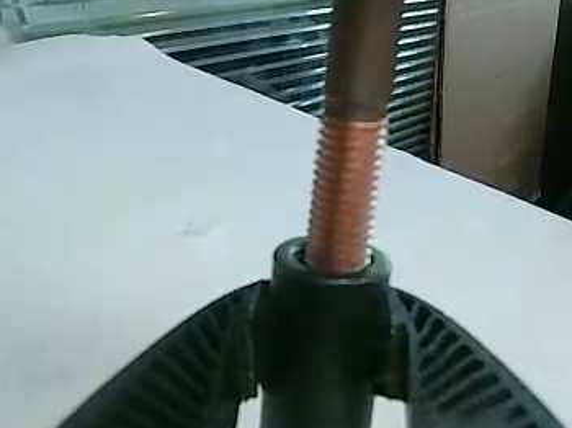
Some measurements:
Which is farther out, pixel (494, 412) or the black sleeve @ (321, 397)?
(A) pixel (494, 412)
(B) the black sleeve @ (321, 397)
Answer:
(B) the black sleeve @ (321, 397)
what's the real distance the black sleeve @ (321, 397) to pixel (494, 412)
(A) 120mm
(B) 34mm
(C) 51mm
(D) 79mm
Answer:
(B) 34mm
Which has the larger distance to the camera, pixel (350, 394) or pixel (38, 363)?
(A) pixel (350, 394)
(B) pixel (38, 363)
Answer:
(B) pixel (38, 363)
